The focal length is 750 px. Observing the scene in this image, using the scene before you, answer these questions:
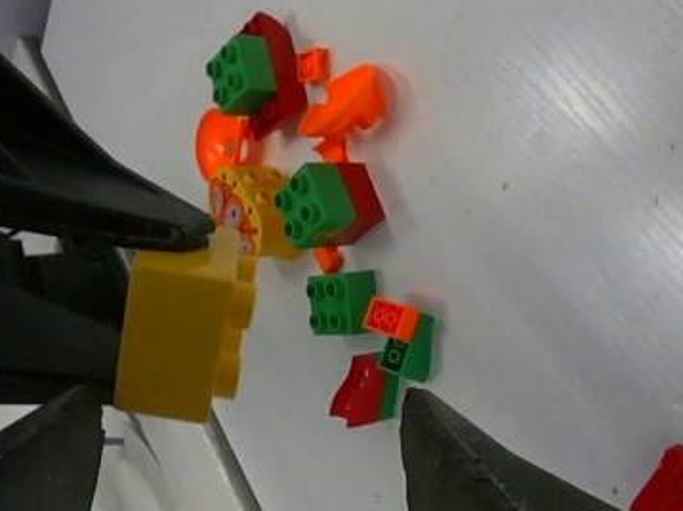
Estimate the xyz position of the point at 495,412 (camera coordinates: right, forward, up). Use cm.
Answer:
(6.7, 33.3, -7.0)

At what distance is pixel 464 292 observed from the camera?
34.2 cm

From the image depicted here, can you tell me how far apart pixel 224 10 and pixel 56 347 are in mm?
363

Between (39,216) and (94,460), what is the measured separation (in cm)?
4.8

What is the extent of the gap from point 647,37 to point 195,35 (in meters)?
0.32

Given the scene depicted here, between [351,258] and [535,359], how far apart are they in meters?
0.12

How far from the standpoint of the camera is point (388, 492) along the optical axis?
0.39 m

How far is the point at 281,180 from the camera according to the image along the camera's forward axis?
0.43 meters

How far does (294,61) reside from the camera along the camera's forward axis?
41.5 cm

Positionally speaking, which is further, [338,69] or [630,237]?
[338,69]

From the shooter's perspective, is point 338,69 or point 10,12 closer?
point 338,69

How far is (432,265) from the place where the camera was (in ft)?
1.17

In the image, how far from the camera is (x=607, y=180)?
0.943ft

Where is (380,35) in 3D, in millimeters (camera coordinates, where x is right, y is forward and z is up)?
(18, 372, 106)

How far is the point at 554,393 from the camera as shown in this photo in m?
0.31

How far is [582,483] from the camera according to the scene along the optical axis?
0.989 feet

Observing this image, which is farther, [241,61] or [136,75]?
[136,75]
